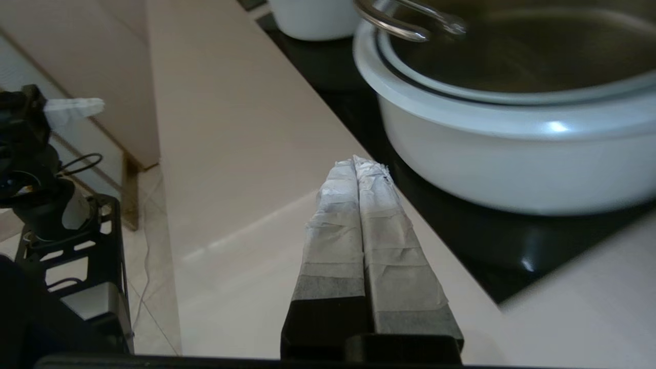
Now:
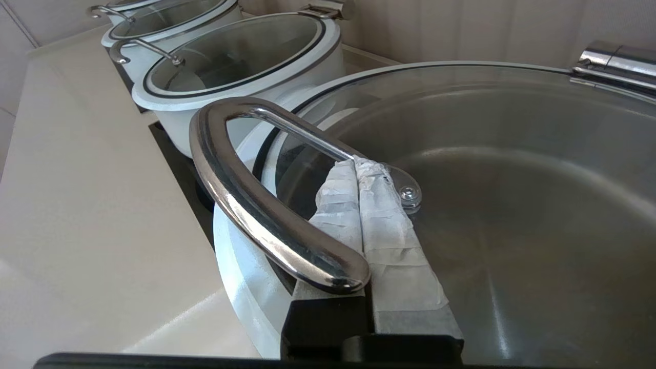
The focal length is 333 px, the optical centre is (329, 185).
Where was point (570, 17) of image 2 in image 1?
out of view
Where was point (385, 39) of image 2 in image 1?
out of view
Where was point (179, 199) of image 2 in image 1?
[283, 62]
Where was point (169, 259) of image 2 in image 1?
[281, 96]
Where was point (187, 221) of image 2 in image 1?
[291, 75]
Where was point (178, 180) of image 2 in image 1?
[281, 51]
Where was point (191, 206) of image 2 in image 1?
[294, 66]
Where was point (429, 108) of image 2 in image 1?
out of view
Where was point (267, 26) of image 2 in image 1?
out of view
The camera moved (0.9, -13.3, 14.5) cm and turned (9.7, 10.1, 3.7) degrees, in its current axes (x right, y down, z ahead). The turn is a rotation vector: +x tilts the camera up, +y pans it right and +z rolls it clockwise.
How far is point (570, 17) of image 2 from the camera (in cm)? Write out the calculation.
In image 1: out of view, so can't triangulate
Depth ≈ 34.5 cm
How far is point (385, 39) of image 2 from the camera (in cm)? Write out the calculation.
In image 1: out of view, so can't triangulate
Depth ≈ 58.9 cm
